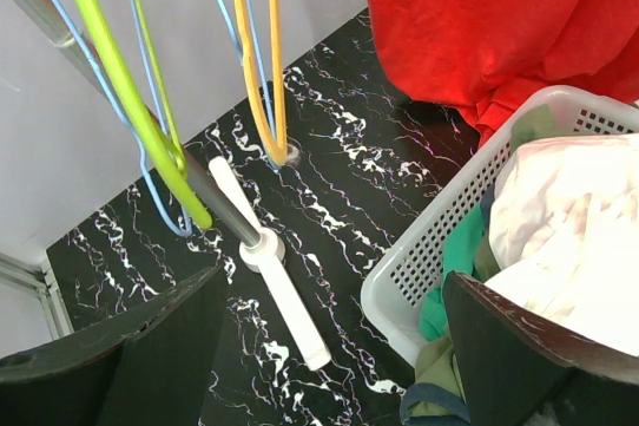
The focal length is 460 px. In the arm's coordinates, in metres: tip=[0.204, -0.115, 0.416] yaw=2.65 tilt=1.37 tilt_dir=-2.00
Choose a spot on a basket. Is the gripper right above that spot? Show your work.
Basket: pixel (410, 269)
Spot straight below the gripper: (424, 397)
Offset right in the picture ~ -0.010 m
Offset up in the picture ~ 0.140 m
Picture right, in the arm's axes = (cos(yaw), sin(yaw)) = (cos(2.65), sin(2.65)) = (-0.882, 0.472)
Picture up, in the arm's axes = (-sin(yaw), cos(yaw)) = (-0.472, -0.882)
Move = offset right * picture right + offset up * picture up = -0.010 * (-0.882, 0.472) + 0.140 * (-0.472, -0.882) = (-0.057, -0.128) m
Goal = tip + move = (0.204, -0.115) + (-0.057, -0.128) = (0.147, -0.243) m
Length of the move = sqrt((-0.057)**2 + (-0.128)**2) = 0.140 m
Lined up (within 0.02 m)? 0.140 >= 0.02, so no
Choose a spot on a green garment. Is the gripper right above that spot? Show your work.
Green garment: pixel (460, 247)
Spot straight below the gripper: (424, 397)
Offset right in the picture ~ 0.045 m
Offset up in the picture ~ 0.160 m
Picture right, in the arm's axes = (cos(yaw), sin(yaw)) = (cos(2.65), sin(2.65)) = (-0.882, 0.472)
Picture up, in the arm's axes = (-sin(yaw), cos(yaw)) = (-0.472, -0.882)
Move = offset right * picture right + offset up * picture up = 0.045 * (-0.882, 0.472) + 0.160 * (-0.472, -0.882) = (-0.115, -0.120) m
Goal = tip + move = (0.204, -0.115) + (-0.115, -0.120) = (0.089, -0.235) m
Length of the move = sqrt((-0.115)**2 + (-0.120)**2) = 0.166 m
Lined up (within 0.02 m)? 0.166 >= 0.02, so no
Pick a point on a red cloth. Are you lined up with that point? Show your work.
Red cloth: pixel (486, 19)
Spot straight below the gripper: (424, 397)
Offset right in the picture ~ 0.101 m
Offset up in the picture ~ 0.369 m
Picture right, in the arm's axes = (cos(yaw), sin(yaw)) = (cos(2.65), sin(2.65)) = (-0.882, 0.472)
Picture up, in the arm's axes = (-sin(yaw), cos(yaw)) = (-0.472, -0.882)
Move = offset right * picture right + offset up * picture up = 0.101 * (-0.882, 0.472) + 0.369 * (-0.472, -0.882) = (-0.263, -0.278) m
Goal = tip + move = (0.204, -0.115) + (-0.263, -0.278) = (-0.059, -0.393) m
Length of the move = sqrt((-0.263)**2 + (-0.278)**2) = 0.383 m
Lined up (within 0.02 m)? 0.383 >= 0.02, so no
